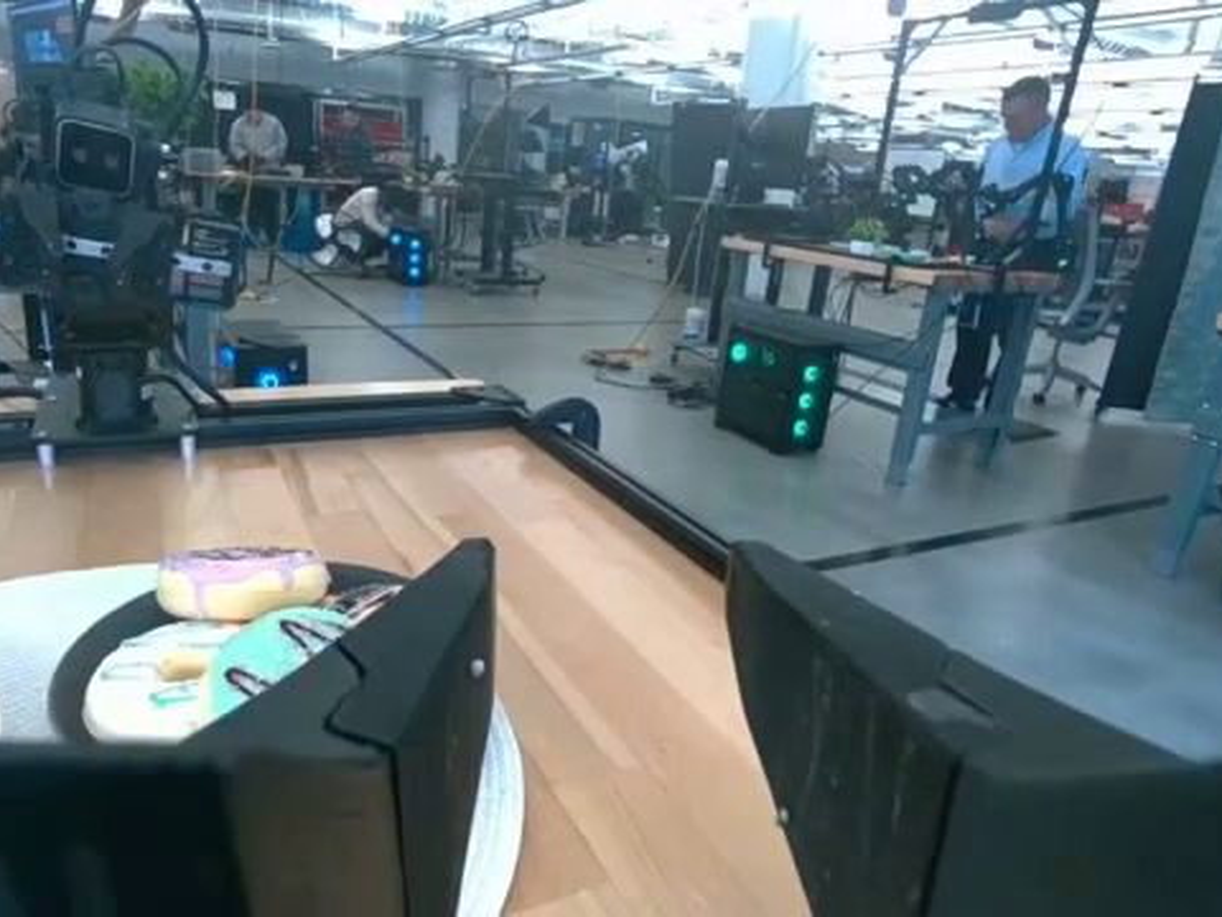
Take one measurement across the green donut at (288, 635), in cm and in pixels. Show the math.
True span ~ 5.5 cm
Edge pixels: (210, 688), (326, 609)
Span in pixels = sqrt((326 - 210)**2 + (688 - 609)**2) = 140 px
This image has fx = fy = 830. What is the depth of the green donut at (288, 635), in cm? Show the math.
Depth = focal length * true span / span in pixels = 830 * 5.5 / 140 = 32.6 cm
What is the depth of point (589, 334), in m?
4.26
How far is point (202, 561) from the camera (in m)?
0.40
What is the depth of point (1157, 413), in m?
3.70
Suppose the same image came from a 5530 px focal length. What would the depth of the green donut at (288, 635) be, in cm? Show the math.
Depth = focal length * true span / span in pixels = 5530 * 5.5 / 140 = 217.2 cm
